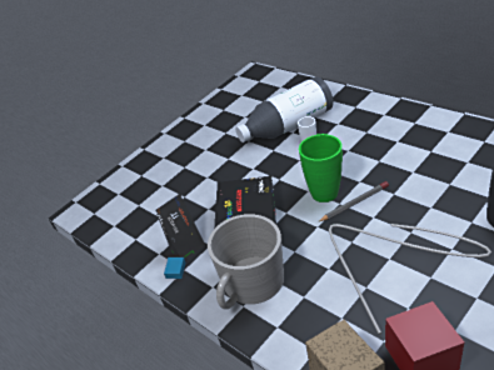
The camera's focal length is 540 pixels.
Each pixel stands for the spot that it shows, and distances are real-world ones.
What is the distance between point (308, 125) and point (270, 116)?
About 7.3 cm
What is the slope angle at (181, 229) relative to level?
About 72 degrees
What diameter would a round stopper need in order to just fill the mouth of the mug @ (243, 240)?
About 8.7 cm
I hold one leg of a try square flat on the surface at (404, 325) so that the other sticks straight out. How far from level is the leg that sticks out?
About 90 degrees
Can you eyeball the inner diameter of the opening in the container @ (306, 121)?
About 2.7 cm
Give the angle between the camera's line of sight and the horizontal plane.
About 41 degrees
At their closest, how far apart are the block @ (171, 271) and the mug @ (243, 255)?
About 6.1 cm
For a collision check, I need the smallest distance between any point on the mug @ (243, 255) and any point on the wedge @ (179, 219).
About 6.1 cm
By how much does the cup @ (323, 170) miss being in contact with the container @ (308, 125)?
About 10.5 cm
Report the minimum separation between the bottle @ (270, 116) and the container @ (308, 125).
About 0.8 cm
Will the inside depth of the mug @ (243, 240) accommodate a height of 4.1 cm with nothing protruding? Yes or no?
Yes
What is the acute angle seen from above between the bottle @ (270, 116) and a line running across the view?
About 31 degrees
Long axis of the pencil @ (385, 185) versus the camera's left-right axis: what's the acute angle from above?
About 30 degrees
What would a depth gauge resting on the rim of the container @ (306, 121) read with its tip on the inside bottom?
About 3.4 cm
